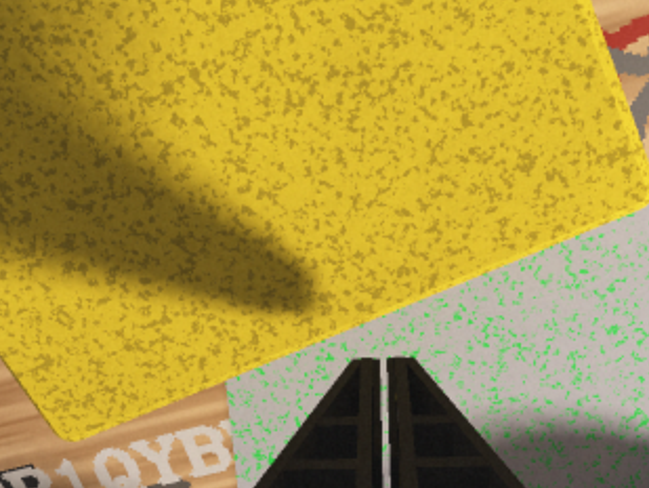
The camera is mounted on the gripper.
How far is it from the point at (450, 146) over to the sponge @ (259, 102)? Report lengths in meters. About 0.029 m.
Length of the straight line joining the point at (341, 93) and the point at (175, 234)? Report lengths in meters. Approximately 0.034 m.
How far from the camera would you say the sponge @ (259, 102) is? Report lengths in meters. Depth: 0.115 m.
How far into the scene is the point at (49, 70), counting from the camera? Report lengths in meters. Roughly 0.115 m from the viewpoint.
Estimate the distance from the camera to the point at (450, 146). Report lengths in meters. Estimated at 0.116 m.
